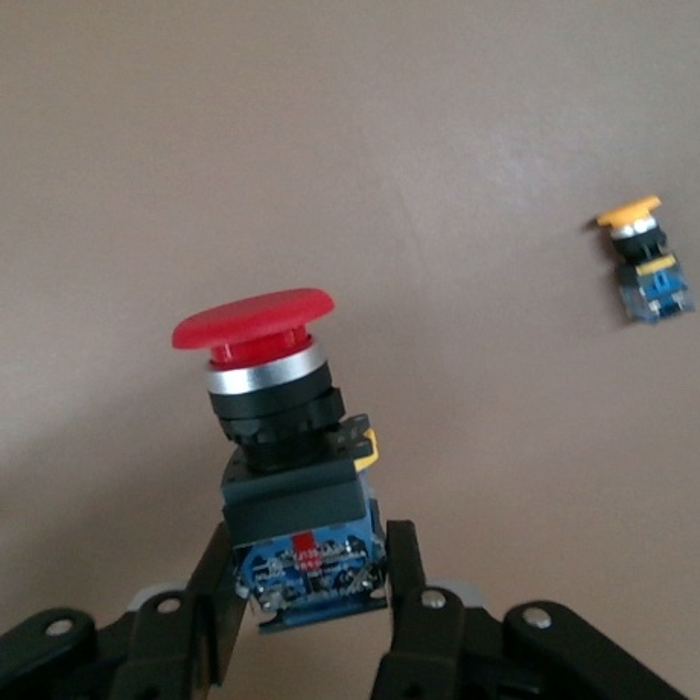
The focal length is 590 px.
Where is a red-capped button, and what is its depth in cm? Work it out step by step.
Position in the image: (253, 330)
Endpoints: (178, 348), (321, 316)
Span in the image = √((321 − 178)² + (348 − 316)²) = 147 px
True span ≈ 3.3 cm
Distance = focal length × true span ÷ span in the image = 590 × 3.3 ÷ 147 = 13.2 cm
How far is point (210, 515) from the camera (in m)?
0.44
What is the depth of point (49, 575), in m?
0.46
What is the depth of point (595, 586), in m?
0.43
